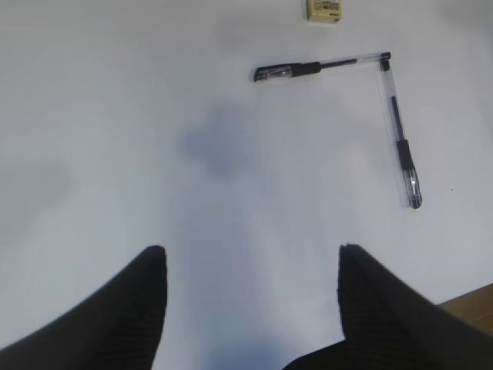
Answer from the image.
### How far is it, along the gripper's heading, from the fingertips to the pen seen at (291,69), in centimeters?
Roughly 26.5 cm

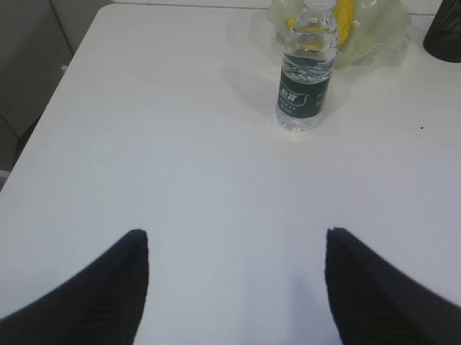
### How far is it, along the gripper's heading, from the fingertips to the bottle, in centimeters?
Roughly 29.0 cm

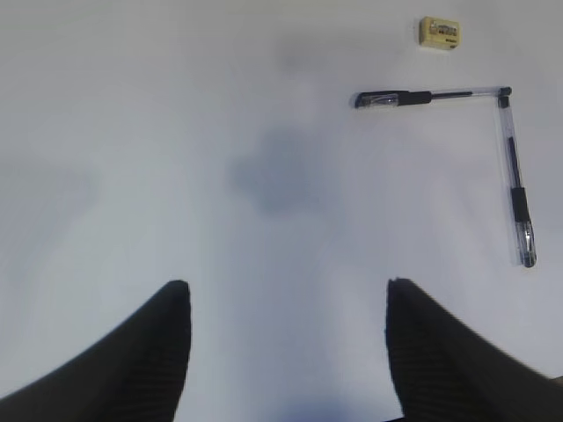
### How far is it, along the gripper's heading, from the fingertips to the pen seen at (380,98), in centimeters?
Roughly 26.2 cm

